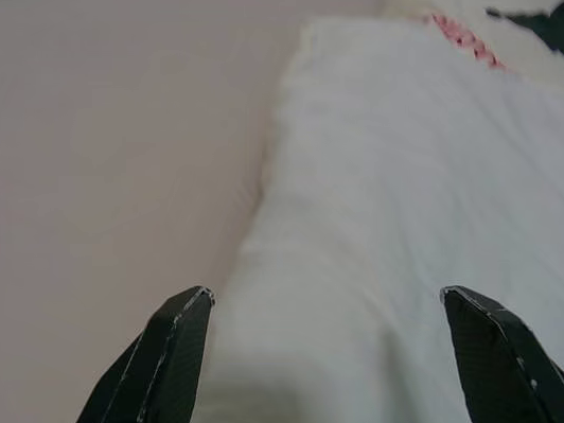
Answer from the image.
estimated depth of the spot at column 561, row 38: 0.495 m
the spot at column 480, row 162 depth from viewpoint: 0.286 m
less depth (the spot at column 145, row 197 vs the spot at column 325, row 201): the spot at column 325, row 201
